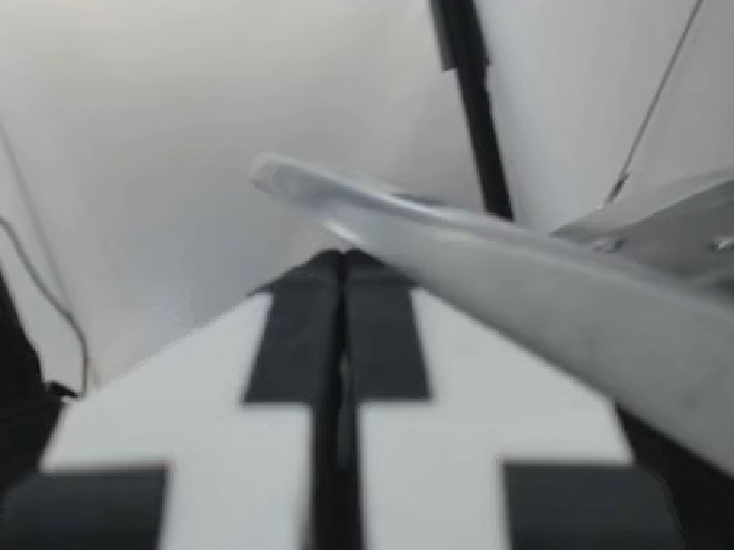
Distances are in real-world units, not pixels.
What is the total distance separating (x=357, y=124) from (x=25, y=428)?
43.1cm

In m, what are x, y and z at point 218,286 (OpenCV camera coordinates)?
(-0.151, 0.012, 0.932)

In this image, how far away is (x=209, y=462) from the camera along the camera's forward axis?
6.6 cm

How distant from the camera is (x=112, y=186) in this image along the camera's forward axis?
0.911 metres

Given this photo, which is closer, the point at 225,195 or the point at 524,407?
the point at 524,407

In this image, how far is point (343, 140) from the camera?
0.891 m

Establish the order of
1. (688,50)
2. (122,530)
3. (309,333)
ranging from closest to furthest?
1. (122,530)
2. (309,333)
3. (688,50)

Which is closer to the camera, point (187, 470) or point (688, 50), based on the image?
point (187, 470)

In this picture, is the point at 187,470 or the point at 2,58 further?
the point at 2,58

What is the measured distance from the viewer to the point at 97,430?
70 millimetres

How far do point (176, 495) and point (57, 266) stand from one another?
931 millimetres

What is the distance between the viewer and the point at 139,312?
0.946 m

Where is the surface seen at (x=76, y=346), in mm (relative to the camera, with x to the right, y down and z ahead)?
(-305, 75, 958)

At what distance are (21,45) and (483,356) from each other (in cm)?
89.0

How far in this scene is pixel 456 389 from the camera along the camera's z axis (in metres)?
0.077

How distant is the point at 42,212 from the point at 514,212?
1.538 feet

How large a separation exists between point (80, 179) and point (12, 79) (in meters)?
0.114

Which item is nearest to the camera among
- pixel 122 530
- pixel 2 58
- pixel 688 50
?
pixel 122 530

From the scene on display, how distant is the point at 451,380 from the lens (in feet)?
0.256

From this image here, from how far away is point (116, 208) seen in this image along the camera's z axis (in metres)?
0.917

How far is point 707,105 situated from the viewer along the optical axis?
60.4 centimetres

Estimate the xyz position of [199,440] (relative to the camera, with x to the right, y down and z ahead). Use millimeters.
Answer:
(-13, 12, 69)

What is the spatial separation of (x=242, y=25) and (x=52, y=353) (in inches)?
15.56
